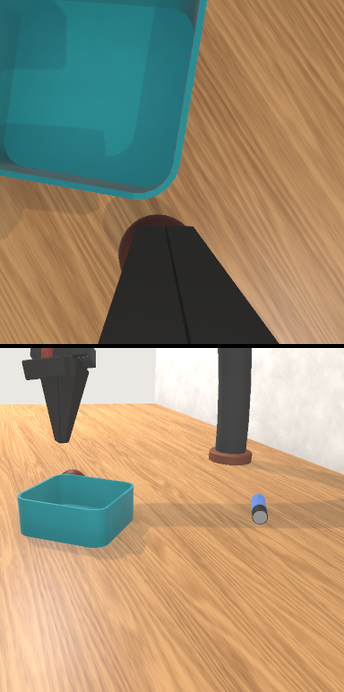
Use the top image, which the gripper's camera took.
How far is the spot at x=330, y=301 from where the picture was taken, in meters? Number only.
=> 0.174
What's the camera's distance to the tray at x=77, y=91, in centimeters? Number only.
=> 16.7
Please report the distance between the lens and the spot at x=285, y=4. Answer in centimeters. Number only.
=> 17.2
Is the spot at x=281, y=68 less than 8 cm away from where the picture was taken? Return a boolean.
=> False
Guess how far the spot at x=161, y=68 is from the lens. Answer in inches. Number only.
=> 6.6
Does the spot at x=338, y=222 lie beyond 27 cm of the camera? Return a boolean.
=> False
